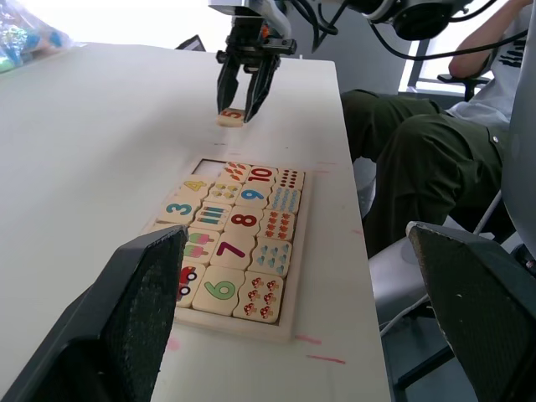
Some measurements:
Is it the puzzle board seen at (244, 213) or the tile seen at (216, 296) that's closer to the camera?
Answer:
I'd say the tile.
Give your best guess for how wide the tile seen at (216, 296) is.
Answer:
It's about 2.6 cm across.
